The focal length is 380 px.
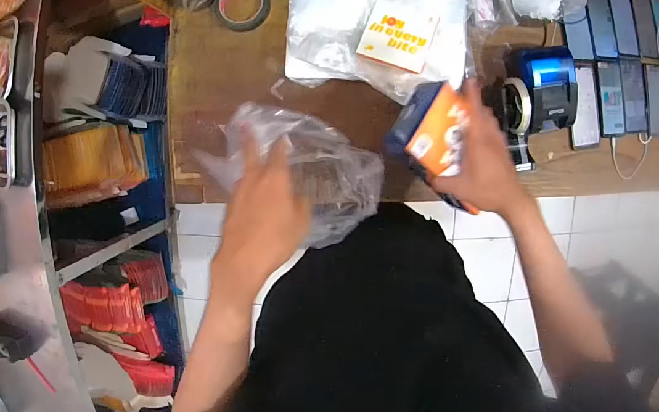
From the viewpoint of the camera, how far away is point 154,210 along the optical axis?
1.444 m

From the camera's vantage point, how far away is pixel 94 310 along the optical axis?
1135 millimetres

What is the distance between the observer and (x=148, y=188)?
140.0cm

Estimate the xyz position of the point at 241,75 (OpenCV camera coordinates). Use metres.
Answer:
(-0.159, -0.234, 0.645)

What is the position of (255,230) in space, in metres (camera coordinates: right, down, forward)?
(-0.063, 0.021, 0.323)

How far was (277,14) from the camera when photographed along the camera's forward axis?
619 mm

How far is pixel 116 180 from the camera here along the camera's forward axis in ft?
3.751

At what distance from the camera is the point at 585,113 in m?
0.637

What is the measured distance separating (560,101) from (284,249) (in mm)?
558

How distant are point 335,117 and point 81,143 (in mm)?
928

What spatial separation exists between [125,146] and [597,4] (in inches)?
58.87

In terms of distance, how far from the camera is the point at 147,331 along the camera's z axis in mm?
1435

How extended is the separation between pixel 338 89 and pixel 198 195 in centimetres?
32.9

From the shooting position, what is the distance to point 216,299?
1.079ft

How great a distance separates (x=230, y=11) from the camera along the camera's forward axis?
0.604 metres

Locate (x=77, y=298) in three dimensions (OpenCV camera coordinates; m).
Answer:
(-0.909, 0.361, 1.134)
